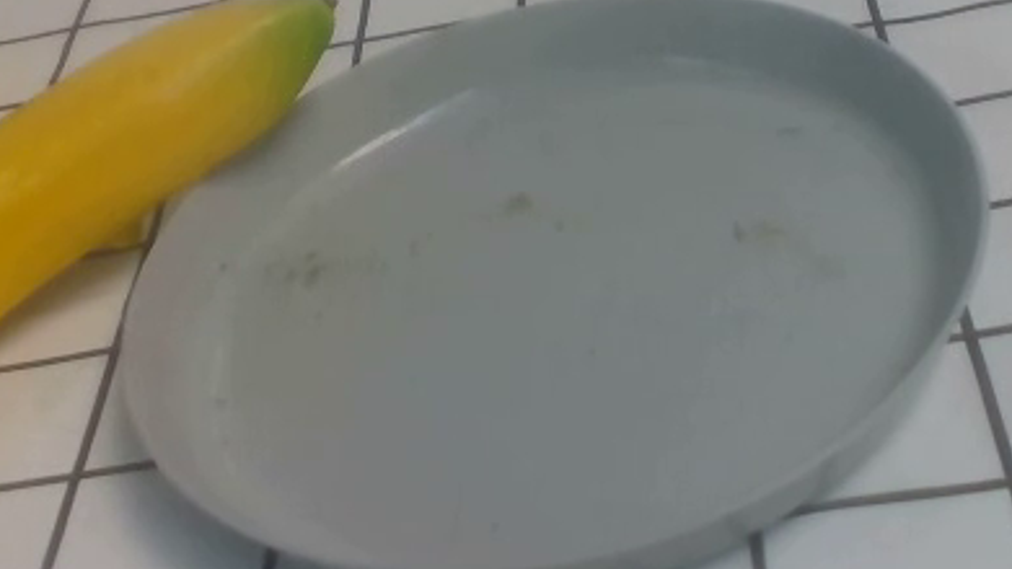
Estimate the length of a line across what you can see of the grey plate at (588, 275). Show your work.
True size ≈ 17.8 cm
Edge pixels: (127, 395), (983, 205)
Size in pixels = √((983 - 127)² + (395 - 205)²) = 877 px
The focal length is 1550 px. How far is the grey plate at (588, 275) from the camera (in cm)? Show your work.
Depth = focal length · true size / size in pixels = 1550 · 17.8 / 877 = 31.5 cm
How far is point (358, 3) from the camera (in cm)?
45.9
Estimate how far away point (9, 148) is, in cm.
35.8
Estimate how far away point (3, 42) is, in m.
0.482
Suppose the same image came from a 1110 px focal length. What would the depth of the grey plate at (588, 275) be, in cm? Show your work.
Depth = focal length · true size / size in pixels = 1110 · 17.8 / 877 = 22.5 cm
